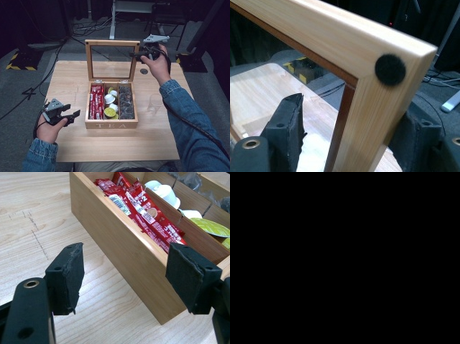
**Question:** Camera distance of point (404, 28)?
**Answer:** 1.53 m

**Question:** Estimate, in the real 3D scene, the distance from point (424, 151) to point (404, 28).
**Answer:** 1.59 m

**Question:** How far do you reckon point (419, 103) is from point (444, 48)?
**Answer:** 0.66 m

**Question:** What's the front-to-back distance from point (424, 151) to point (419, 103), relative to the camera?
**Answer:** 1.47 m

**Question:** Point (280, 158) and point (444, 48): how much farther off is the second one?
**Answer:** 1.80 m

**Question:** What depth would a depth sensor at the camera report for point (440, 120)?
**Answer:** 1.43 m

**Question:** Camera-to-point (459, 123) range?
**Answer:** 1.44 m

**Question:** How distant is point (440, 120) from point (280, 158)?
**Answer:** 1.54 m

